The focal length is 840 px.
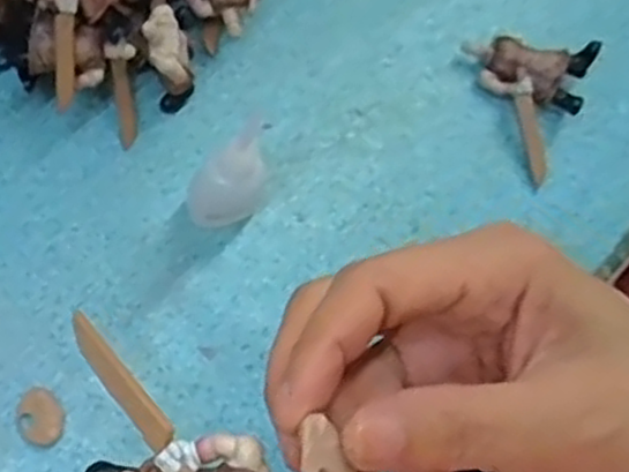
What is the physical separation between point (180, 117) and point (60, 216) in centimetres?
8.0

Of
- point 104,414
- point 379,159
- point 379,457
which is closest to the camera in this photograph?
point 379,457

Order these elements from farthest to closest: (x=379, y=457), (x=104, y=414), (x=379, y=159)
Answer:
(x=379, y=159)
(x=104, y=414)
(x=379, y=457)

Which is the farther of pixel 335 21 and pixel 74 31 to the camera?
pixel 335 21

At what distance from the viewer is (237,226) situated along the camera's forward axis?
0.41 metres

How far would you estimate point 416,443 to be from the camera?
200 mm

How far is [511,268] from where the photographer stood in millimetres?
221

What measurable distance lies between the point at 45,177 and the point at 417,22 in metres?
0.21

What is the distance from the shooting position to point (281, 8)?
45.5cm

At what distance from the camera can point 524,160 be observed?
454 millimetres

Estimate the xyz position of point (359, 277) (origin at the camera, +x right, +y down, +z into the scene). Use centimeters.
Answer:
(0.9, 1.0, 20.8)

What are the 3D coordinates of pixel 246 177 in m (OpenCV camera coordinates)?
(-0.030, -0.025, 0.365)

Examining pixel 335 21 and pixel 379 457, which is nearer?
pixel 379 457

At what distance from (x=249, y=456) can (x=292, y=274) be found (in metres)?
0.21

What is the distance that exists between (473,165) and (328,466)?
0.28 metres

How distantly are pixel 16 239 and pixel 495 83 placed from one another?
253 millimetres

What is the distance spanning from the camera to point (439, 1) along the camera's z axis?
47.6 centimetres

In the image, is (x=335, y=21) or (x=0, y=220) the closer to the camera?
(x=0, y=220)

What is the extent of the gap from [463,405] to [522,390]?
14mm

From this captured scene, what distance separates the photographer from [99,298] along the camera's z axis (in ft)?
1.25

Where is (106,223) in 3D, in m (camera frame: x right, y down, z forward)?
(-0.098, -0.006, 0.392)

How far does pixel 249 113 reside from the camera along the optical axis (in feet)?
1.41

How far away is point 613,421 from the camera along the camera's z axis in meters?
0.21
